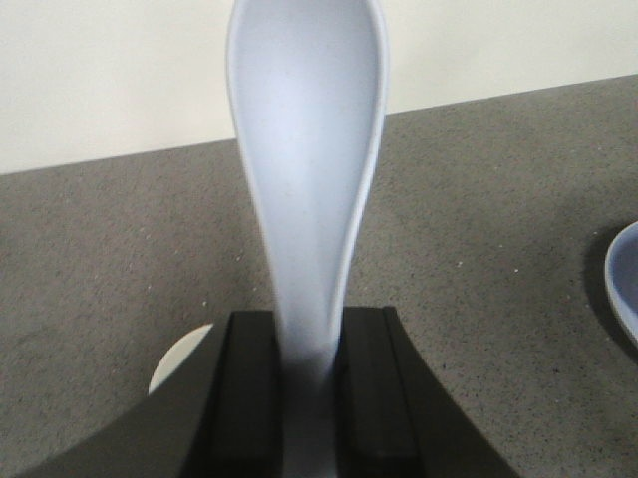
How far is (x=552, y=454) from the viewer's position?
402 millimetres

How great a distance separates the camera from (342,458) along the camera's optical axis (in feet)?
0.27

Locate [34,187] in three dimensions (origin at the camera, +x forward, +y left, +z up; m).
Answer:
(0.626, 0.342, 0.039)

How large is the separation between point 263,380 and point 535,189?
59.2cm

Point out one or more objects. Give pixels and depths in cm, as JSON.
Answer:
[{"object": "pale blue spoon", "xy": [308, 148], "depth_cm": 10.7}]

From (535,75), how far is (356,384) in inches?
29.73

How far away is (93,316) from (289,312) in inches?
18.10

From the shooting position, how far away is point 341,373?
0.10 meters

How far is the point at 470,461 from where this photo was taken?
0.07 meters

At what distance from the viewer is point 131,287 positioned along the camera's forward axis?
52.2cm

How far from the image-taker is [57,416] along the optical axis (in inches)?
17.07

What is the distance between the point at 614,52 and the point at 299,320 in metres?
0.82

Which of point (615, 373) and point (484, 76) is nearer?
point (615, 373)

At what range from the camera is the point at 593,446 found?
1.328ft

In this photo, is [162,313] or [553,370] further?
[162,313]

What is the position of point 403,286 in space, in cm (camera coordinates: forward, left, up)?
(51.5, -10.1, -7.1)

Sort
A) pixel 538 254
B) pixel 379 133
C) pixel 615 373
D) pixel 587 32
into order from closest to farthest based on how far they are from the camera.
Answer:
pixel 379 133 < pixel 615 373 < pixel 538 254 < pixel 587 32

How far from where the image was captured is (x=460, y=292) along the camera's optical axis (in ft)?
1.67
